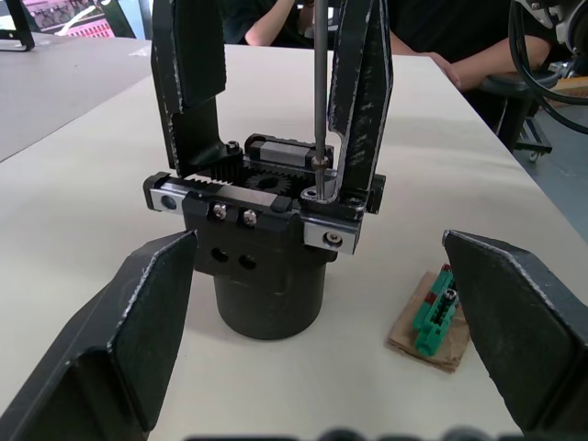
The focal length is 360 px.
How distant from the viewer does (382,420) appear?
4.78 inches

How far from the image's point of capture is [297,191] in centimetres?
12.8

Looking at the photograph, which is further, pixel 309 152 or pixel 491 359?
pixel 309 152

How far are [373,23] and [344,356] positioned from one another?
11.5 centimetres

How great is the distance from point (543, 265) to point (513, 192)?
20.8 centimetres

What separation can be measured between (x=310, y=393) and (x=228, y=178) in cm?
8.5

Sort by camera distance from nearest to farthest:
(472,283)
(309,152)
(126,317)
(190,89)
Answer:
(126,317) < (472,283) < (190,89) < (309,152)

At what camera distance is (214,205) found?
11.0 centimetres

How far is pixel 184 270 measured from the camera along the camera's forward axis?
8.8 centimetres

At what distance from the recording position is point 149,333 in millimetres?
68

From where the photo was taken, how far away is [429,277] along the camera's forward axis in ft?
0.580

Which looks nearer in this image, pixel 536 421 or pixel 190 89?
pixel 536 421

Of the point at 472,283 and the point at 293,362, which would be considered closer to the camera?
the point at 472,283

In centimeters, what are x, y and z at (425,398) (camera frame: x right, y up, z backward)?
(4.7, -6.4, -12.8)

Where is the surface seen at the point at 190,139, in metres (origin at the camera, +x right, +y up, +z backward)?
(-0.036, 0.027, -0.124)

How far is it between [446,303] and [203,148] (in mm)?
112

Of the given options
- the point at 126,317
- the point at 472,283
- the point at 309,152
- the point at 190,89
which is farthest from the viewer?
the point at 309,152

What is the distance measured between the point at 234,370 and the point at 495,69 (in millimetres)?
847

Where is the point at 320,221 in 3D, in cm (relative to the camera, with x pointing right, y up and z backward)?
(0.8, -0.1, -11.0)

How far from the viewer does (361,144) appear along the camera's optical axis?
0.102 meters

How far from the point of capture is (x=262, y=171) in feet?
0.454

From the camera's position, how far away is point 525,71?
0.309 m

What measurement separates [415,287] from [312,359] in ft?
0.212
